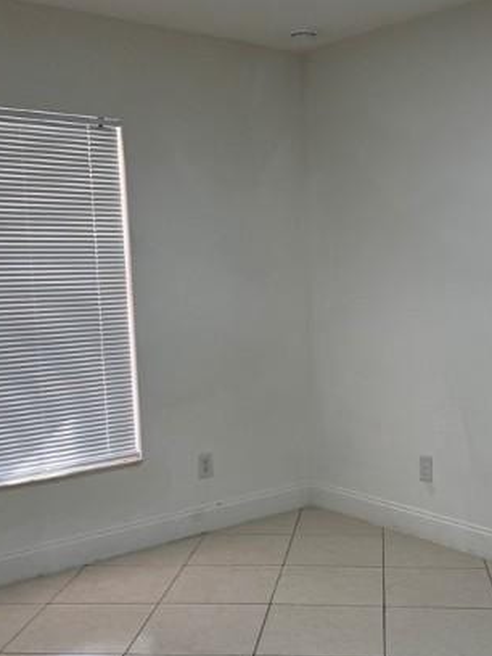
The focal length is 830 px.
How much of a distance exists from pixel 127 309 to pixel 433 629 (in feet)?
6.49

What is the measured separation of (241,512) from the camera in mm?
4318

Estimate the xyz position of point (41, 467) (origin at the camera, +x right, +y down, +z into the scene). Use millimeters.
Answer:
(-900, 618, 3701)

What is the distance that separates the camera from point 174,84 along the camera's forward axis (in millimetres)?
3993

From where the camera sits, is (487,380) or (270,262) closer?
(487,380)

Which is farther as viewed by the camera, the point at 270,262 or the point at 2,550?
the point at 270,262

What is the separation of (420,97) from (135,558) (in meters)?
2.50

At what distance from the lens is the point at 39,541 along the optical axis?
369 centimetres

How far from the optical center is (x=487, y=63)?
3.49 meters

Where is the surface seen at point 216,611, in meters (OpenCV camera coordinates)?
(-0.12, 1.12, 3.21)

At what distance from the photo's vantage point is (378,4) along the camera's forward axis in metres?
3.51

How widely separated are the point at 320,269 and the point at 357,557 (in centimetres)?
154

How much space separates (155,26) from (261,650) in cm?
274

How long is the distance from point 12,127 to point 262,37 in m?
1.27

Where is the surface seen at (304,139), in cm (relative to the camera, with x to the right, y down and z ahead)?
(32, -99, 444)

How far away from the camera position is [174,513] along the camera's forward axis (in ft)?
13.4

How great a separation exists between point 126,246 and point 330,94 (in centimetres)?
133

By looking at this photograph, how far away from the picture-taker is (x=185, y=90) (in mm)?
4032

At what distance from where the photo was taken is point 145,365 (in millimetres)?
3958

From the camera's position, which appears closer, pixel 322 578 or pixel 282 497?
pixel 322 578

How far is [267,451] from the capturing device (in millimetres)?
4404
